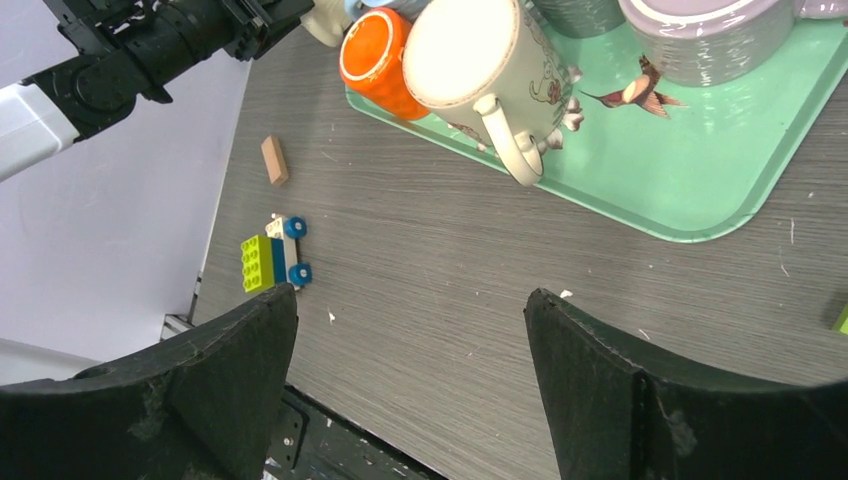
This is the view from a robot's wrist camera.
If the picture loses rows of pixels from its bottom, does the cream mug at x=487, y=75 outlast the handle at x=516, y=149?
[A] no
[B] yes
B
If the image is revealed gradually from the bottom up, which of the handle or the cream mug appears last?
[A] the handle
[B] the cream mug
B
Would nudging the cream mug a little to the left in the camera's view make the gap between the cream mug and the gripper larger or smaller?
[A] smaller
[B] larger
A
